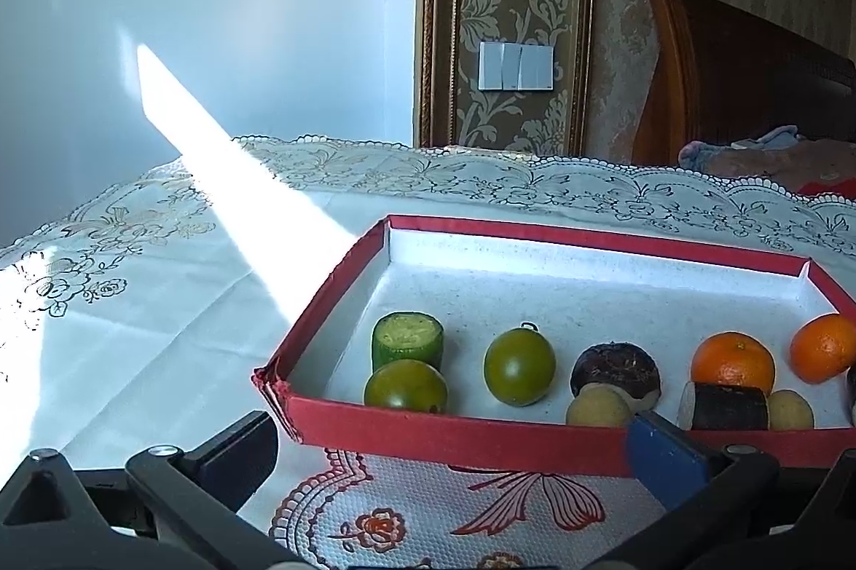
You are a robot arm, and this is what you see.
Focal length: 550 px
Question: Looking at the green round fruit at [521, 360], how wide is it? No need to be exact.
Answer: Something like 3 cm.

Question: If you measured straight from the red-rimmed white tray at [659, 295] to the green round fruit at [521, 360] with a ruler, what would you get? No need to be exact.
Answer: I'd say 16 cm.

Question: ok so the red-rimmed white tray and the green round fruit at [521, 360], which one is further away from the camera in this shot
Answer: The red-rimmed white tray, it's more distant.

Question: Depth to the cut green fruit at [400, 334], please. No need to be exact.
Answer: It's about 25 cm away.

